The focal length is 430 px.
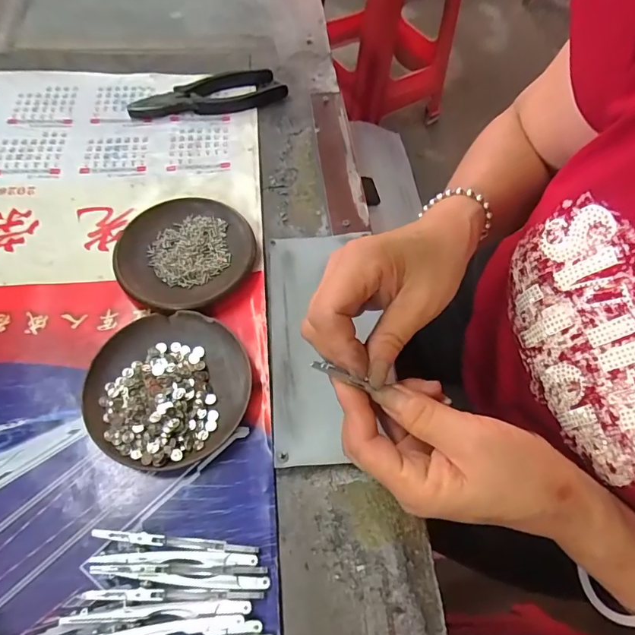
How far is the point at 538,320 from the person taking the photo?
271 mm

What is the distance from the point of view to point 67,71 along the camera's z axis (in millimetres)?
497

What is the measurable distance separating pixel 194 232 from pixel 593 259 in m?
0.30

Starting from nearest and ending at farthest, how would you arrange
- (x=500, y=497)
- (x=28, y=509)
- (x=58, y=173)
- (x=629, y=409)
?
1. (x=500, y=497)
2. (x=629, y=409)
3. (x=28, y=509)
4. (x=58, y=173)

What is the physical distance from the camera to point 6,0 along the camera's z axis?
587 mm

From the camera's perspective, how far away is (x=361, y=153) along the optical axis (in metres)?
1.25

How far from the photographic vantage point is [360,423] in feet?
0.74

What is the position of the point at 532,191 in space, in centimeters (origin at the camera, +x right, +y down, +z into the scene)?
(17.6, -10.2, 35.1)

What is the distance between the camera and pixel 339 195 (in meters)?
0.42

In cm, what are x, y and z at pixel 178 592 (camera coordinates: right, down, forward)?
(-8.3, 16.6, 25.4)

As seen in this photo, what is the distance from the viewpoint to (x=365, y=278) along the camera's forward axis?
0.22 m

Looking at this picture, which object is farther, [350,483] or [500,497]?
[350,483]

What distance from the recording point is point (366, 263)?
0.23m

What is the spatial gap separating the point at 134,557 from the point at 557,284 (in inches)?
12.15

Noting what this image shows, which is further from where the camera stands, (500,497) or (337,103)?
(337,103)

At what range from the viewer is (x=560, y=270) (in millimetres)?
254

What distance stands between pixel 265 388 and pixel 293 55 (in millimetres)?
428

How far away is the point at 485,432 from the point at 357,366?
7.1cm

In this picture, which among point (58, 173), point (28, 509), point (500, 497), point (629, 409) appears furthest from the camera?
point (58, 173)

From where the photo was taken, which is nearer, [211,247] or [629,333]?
[629,333]

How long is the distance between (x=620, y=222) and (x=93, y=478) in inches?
14.10

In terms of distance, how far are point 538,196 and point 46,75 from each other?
52.8cm

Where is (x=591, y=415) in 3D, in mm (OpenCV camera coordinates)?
(155, 56, 240)
